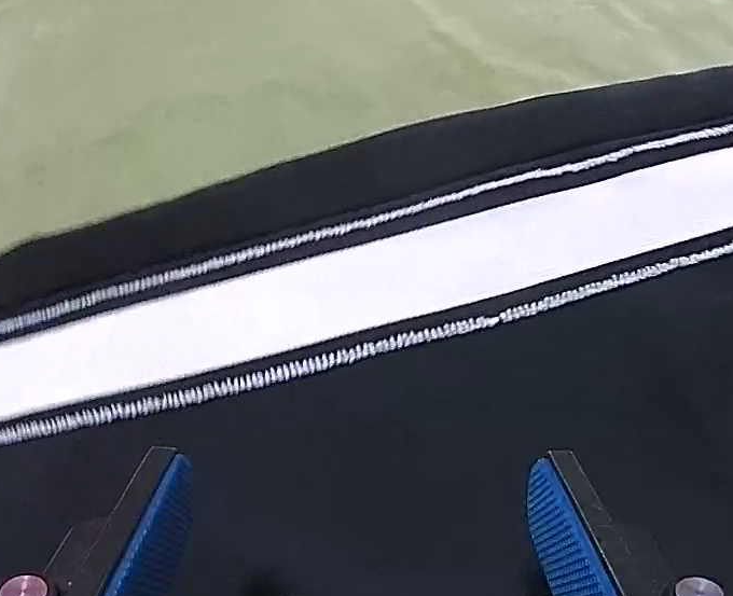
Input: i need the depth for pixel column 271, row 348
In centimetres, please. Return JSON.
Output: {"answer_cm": 20.8}
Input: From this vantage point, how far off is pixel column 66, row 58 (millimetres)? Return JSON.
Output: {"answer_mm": 437}
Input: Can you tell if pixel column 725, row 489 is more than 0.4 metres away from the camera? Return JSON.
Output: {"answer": false}
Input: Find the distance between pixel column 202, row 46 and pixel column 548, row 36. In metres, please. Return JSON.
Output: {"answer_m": 0.219}
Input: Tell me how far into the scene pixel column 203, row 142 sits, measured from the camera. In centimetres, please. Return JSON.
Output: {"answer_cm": 32.9}
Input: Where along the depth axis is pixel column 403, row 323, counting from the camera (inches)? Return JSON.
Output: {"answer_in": 8.1}
